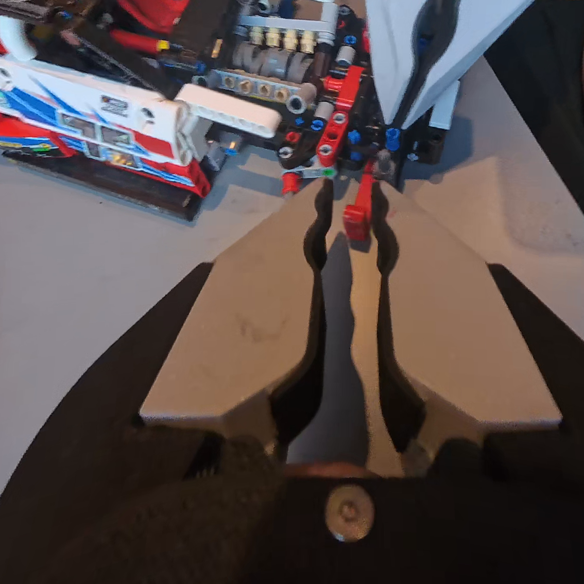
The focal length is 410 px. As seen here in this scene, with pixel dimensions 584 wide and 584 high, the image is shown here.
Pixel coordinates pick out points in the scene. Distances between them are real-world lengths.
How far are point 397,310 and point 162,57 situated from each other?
13.6 centimetres

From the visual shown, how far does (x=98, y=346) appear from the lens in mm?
185

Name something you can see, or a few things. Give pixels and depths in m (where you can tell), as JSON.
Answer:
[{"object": "part-built lego race car", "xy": [84, 61]}, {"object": "grey table", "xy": [20, 318], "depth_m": 0.194}]

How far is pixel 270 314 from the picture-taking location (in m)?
0.085

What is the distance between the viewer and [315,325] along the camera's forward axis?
0.083 metres

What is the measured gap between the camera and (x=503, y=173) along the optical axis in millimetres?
170

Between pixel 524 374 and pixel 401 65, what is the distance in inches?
4.38

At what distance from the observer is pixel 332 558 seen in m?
0.052

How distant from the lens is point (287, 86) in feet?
0.515

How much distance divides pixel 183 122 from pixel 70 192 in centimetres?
7.9

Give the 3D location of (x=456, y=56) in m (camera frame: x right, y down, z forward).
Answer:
(0.057, -0.082, 0.126)

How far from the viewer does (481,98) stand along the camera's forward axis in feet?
0.591

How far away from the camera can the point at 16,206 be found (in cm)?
20.8

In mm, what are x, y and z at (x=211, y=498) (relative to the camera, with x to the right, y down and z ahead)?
(-9, 24, 58)
